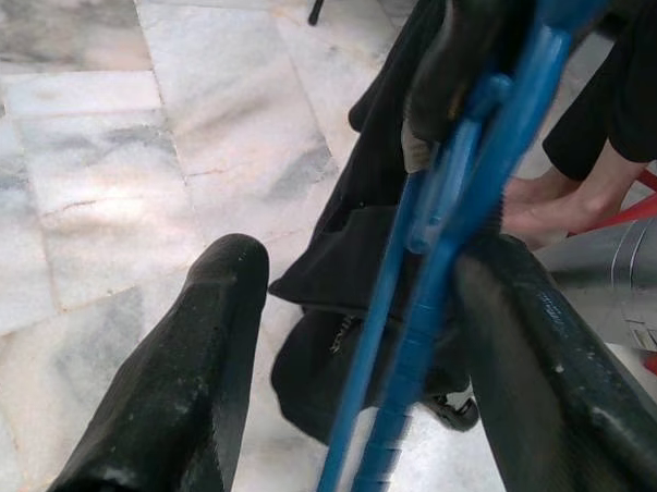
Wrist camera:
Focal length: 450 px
### What distance is the spot at pixel (645, 115) from the camera at?
0.659 m.

### What distance is the spot at pixel (623, 154) from the camera at?
0.717 m.

### What distance is the spot at pixel (88, 302) from the camera at?
0.789 m.

### What distance is the spot at pixel (203, 168) from the camera at?
0.930 m.

### What distance is the spot at pixel (178, 181) from the camera at?
0.911 m.

### What distance is the spot at pixel (186, 195) from the camera at?
0.900 m.

### In this picture, how far from the camera is the spot at pixel (562, 249)?
0.399 m.

